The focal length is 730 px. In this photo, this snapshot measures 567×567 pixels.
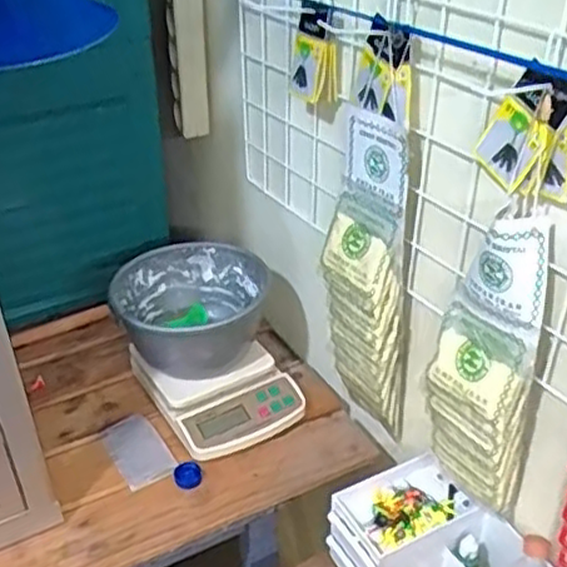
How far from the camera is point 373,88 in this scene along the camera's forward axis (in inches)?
27.30

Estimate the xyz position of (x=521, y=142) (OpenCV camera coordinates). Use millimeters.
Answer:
(183, -109, 582)

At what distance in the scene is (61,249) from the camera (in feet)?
3.52

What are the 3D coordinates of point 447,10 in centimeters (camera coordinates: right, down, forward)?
(13.5, -22.5, 62.1)

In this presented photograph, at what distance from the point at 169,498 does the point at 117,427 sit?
0.14m

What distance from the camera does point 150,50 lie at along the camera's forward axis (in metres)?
0.88

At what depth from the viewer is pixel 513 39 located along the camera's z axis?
0.57 m

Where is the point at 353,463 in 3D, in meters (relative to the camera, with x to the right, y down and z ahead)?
(0.081, 0.211, 0.861)

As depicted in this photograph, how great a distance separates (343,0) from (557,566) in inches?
22.67

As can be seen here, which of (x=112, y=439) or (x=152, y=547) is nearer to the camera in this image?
(x=152, y=547)

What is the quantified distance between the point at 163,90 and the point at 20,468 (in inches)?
19.84

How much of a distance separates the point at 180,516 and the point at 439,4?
0.57 m

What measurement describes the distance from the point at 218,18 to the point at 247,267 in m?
0.31

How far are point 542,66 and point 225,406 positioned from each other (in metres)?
0.52

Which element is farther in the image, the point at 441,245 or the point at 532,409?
the point at 441,245

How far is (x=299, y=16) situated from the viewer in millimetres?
762

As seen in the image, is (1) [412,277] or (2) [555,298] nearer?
(2) [555,298]

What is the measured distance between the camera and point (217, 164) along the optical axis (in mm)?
1092

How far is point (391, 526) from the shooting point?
78.1 centimetres

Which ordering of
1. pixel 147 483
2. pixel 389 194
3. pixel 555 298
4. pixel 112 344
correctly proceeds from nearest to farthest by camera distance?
pixel 555 298
pixel 389 194
pixel 147 483
pixel 112 344

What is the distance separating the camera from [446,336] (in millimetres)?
696

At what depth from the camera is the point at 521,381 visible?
0.64 m

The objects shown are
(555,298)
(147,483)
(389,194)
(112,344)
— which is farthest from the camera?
(112,344)
